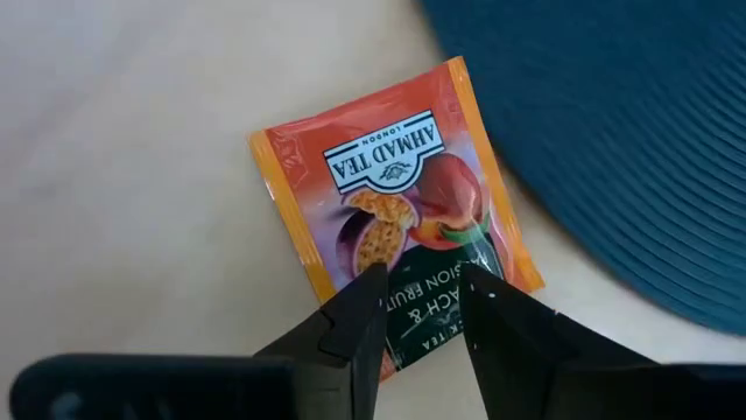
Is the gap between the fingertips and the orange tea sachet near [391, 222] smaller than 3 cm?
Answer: yes
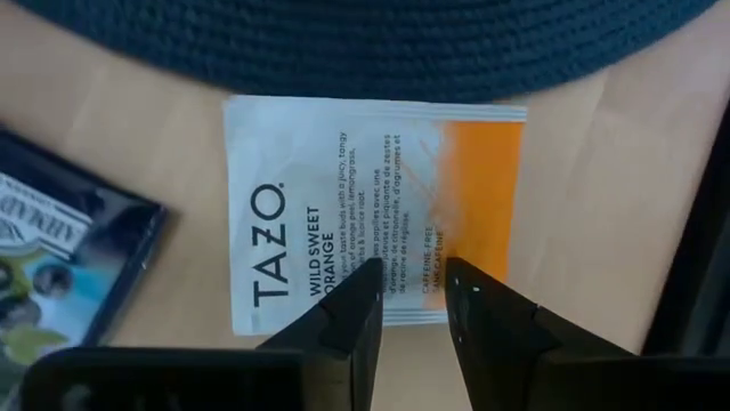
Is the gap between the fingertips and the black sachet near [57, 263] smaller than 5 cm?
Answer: no
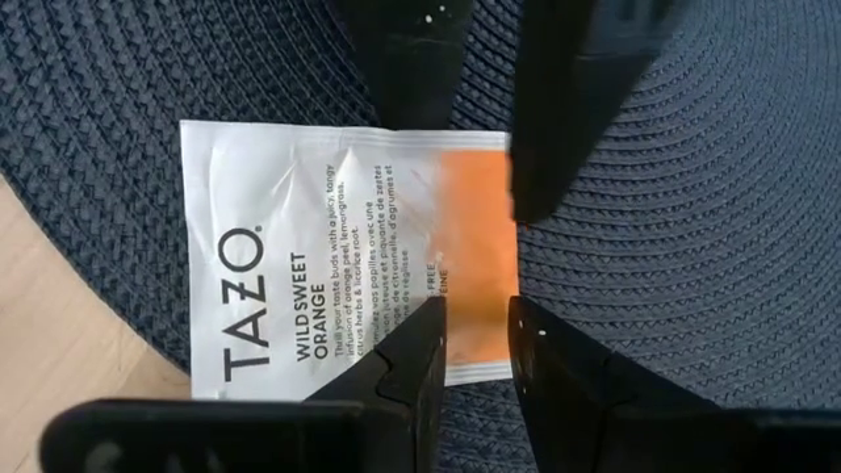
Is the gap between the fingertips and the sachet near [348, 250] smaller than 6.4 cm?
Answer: yes
